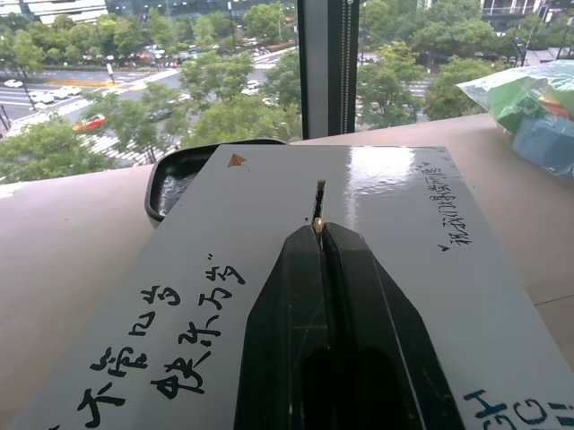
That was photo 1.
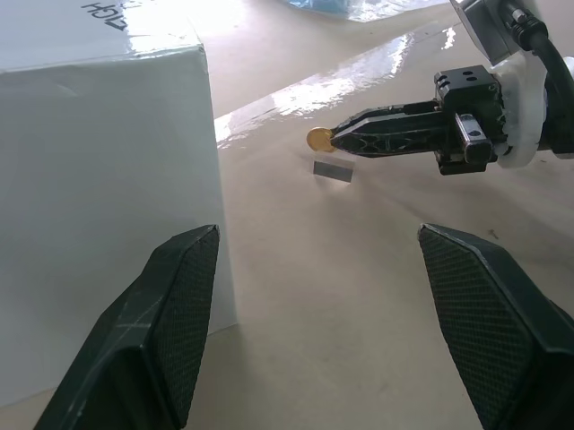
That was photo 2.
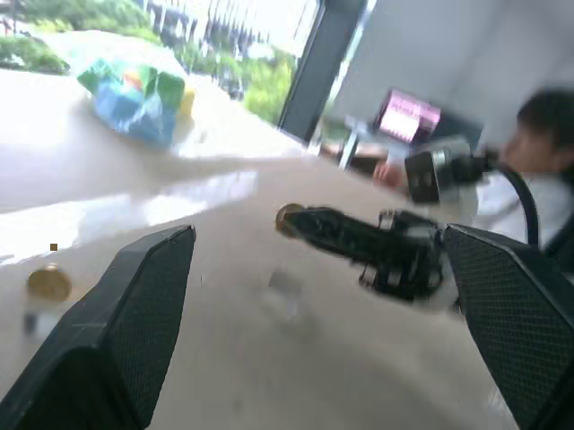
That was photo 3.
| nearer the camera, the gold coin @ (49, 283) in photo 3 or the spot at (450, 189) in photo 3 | gold coin @ (49, 283) in photo 3 |
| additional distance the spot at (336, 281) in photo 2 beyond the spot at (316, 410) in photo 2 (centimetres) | 4.6 |
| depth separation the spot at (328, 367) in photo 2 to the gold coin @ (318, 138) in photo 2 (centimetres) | 8.5 |
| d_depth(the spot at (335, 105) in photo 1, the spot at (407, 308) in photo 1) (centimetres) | 64.2 |
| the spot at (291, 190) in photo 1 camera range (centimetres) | 15.2 |
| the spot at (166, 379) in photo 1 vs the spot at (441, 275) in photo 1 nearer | spot at (166, 379) in photo 1 |
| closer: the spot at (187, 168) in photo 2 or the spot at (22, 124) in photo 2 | spot at (22, 124) in photo 2 |
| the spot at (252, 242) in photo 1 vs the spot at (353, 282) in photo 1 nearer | spot at (353, 282) in photo 1 |
